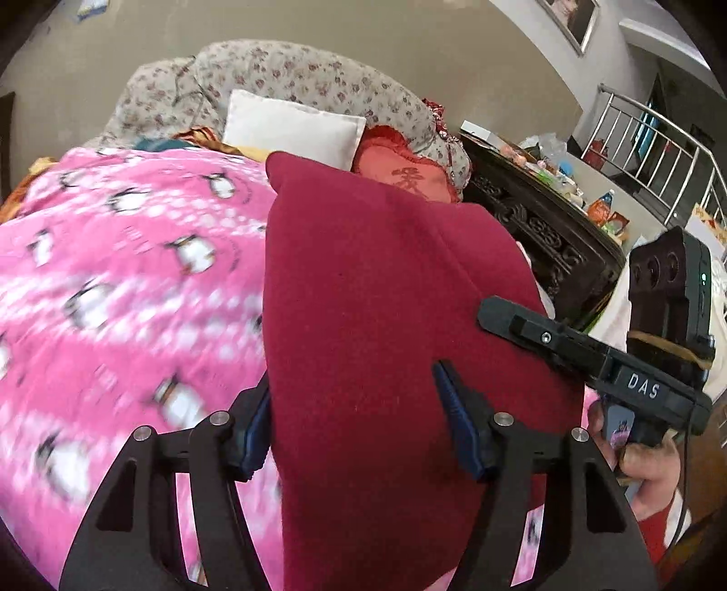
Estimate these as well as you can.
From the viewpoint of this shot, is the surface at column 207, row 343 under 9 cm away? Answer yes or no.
no
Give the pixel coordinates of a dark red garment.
column 386, row 318
